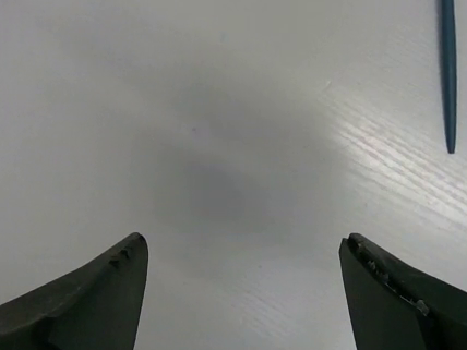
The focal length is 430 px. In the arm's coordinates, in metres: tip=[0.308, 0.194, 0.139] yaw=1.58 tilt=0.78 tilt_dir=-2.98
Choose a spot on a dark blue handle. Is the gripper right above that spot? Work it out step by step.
Dark blue handle: at (448, 52)
Going straight down, the gripper lands at: (273, 192)
Error right in the picture ≈ 0.113 m
Error up in the picture ≈ 0.090 m
Picture right, in the arm's axes = (cos(yaw), sin(yaw)) = (cos(1.58), sin(1.58)) = (-0.009, 1.000)
Picture up, in the arm's axes = (-sin(yaw), cos(yaw)) = (-1.000, -0.009)
Move = error right × picture right + error up × picture up = 0.113 × (-0.009, 1.000) + 0.090 × (-1.000, -0.009) = (-0.091, 0.112) m
Goal = tip + move = (0.308, 0.194) + (-0.091, 0.112) = (0.217, 0.306) m
Length of the move = √((-0.091)² + 0.112²) = 0.144 m
Lined up (within 0.02 m)? 0.144 ≥ 0.02, so no
